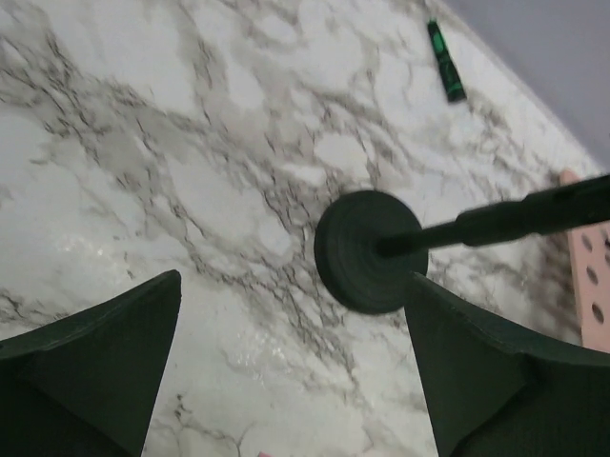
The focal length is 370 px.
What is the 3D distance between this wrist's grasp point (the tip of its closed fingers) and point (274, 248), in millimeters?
145

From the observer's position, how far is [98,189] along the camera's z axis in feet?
0.813

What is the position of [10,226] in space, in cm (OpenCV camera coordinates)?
(-18.0, -0.4, 22.3)

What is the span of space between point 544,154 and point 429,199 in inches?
8.48

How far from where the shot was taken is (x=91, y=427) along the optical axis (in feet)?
0.287

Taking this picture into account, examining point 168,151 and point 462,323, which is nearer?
point 462,323

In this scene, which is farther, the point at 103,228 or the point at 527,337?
the point at 103,228

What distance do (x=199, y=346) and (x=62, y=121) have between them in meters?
0.177

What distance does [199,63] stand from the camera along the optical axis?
0.294 m

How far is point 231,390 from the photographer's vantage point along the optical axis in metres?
0.260

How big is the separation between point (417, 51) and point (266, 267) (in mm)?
295

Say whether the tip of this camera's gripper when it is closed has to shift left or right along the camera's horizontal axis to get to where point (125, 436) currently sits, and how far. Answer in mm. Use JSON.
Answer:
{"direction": "left", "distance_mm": 44}

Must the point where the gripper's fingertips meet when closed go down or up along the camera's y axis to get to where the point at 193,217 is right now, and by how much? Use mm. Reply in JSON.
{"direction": "up", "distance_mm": 30}

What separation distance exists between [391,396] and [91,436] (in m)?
0.271

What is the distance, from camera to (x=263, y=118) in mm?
310

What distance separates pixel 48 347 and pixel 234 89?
0.268m

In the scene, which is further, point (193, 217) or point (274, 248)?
point (274, 248)

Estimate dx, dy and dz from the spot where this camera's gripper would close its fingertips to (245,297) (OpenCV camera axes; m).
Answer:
(-0.040, 0.029, 0.127)

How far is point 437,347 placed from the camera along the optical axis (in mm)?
110

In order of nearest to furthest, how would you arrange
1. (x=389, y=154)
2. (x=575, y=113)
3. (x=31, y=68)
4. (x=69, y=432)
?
(x=69, y=432), (x=31, y=68), (x=389, y=154), (x=575, y=113)

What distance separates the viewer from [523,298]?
403 millimetres

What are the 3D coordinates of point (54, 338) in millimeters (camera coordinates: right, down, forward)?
(-56, 23, 82)

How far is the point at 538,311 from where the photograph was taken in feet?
1.345

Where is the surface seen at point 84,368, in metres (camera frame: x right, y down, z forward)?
(-0.051, 0.031, 0.084)

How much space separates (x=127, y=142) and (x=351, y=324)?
0.219 meters

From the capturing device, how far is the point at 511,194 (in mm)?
427

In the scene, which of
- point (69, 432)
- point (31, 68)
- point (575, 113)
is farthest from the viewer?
point (575, 113)
